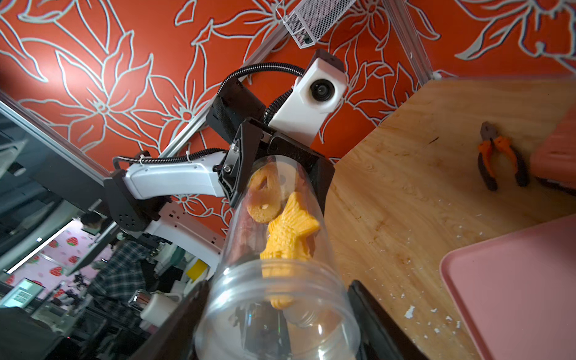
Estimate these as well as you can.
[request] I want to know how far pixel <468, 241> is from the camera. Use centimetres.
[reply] The z-distance from the camera to pixel <468, 241> is 34.2 cm.
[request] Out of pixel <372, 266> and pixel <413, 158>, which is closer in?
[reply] Comparing pixel <372, 266> and pixel <413, 158>, the smaller distance from the camera belongs to pixel <372, 266>.
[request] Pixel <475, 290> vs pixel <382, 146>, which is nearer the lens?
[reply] Measured from the camera, the closer of pixel <475, 290> and pixel <382, 146> is pixel <475, 290>.
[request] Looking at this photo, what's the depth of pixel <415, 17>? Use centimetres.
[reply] The estimated depth of pixel <415, 17> from the camera is 63.3 cm.
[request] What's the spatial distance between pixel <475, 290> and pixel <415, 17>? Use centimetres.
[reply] The segment joining pixel <475, 290> and pixel <415, 17> has a length of 70.0 cm.
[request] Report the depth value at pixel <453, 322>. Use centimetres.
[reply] Pixel <453, 322> appears at a camera distance of 29.5 cm.
